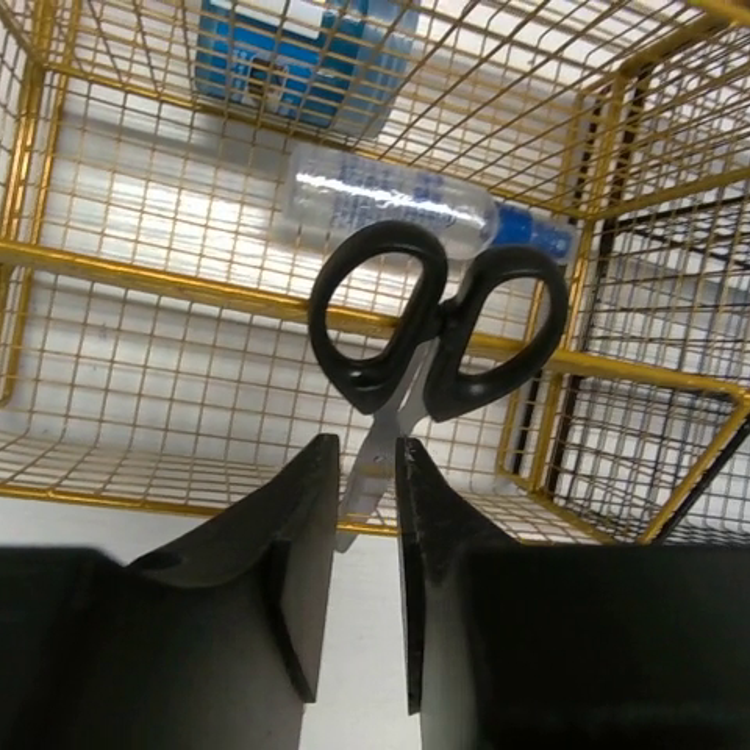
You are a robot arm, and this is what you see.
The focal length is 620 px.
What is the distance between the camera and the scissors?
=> 6.8 inches
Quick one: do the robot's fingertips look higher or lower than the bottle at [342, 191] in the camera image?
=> lower
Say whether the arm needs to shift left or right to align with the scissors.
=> right
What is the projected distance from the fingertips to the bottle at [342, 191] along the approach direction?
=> 5.7 inches
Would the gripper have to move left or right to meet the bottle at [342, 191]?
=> left
